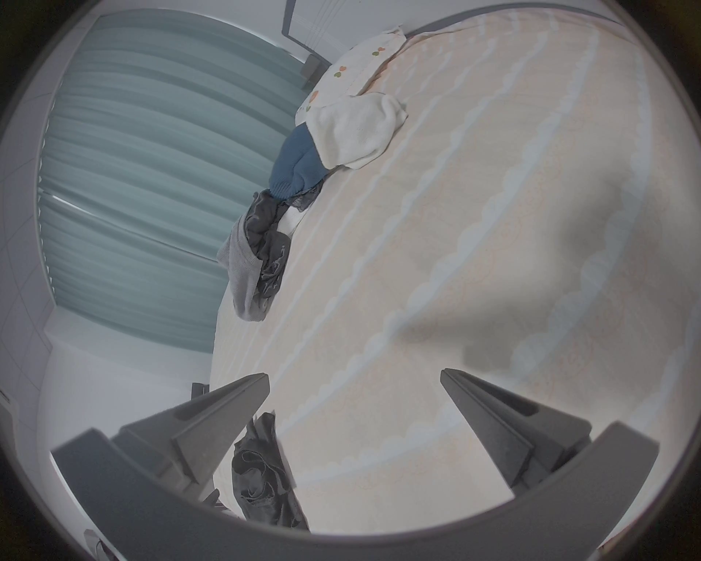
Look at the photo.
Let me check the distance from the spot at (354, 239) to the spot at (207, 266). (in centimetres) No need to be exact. around 181 cm
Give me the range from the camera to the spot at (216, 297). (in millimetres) around 1705 mm
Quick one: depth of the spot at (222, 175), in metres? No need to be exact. around 1.09 m
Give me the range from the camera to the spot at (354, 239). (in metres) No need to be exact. around 0.22 m
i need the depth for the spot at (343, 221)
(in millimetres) around 250 mm
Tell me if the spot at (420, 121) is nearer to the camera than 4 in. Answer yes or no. no
